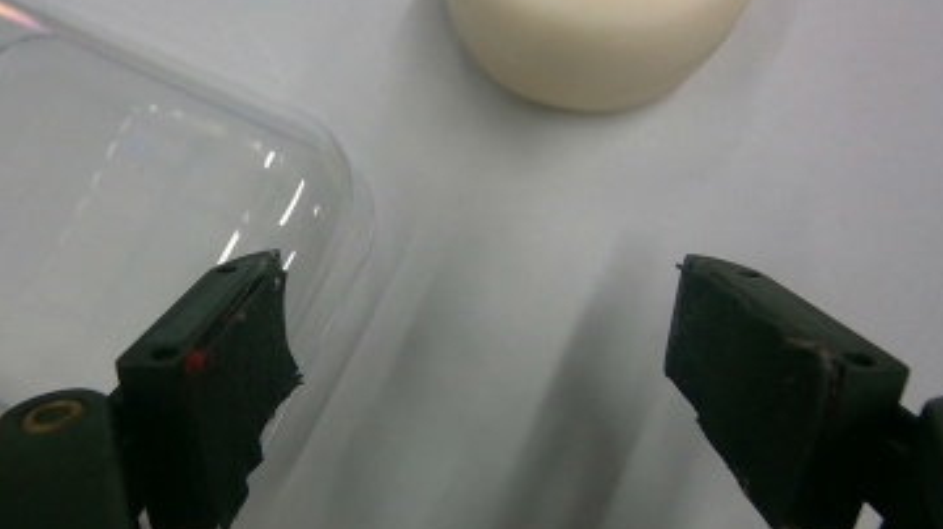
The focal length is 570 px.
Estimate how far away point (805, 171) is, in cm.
12.8
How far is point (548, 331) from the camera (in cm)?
12.9
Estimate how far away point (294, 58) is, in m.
0.153
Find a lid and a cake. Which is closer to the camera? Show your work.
Lid: at (95, 218), depth ~ 15.2 cm
Cake: at (603, 17), depth ~ 10.3 cm
Comparison: 10.3 < 15.2
Closer to the camera: cake
